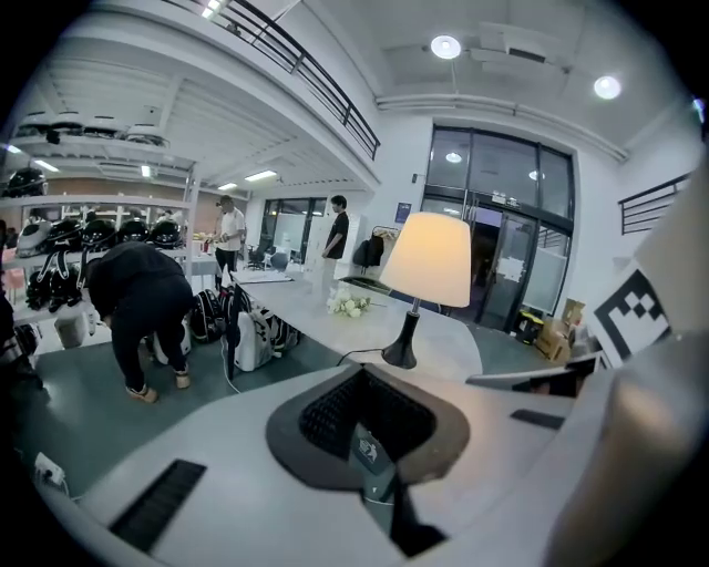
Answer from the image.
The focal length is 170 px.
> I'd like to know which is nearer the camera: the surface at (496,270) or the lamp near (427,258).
lamp near (427,258)
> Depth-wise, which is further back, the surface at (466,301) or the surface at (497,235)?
surface at (497,235)
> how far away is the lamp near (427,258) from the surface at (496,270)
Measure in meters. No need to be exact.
3.7
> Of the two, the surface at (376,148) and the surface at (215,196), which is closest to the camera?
surface at (376,148)
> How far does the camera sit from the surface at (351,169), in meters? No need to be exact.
2.6
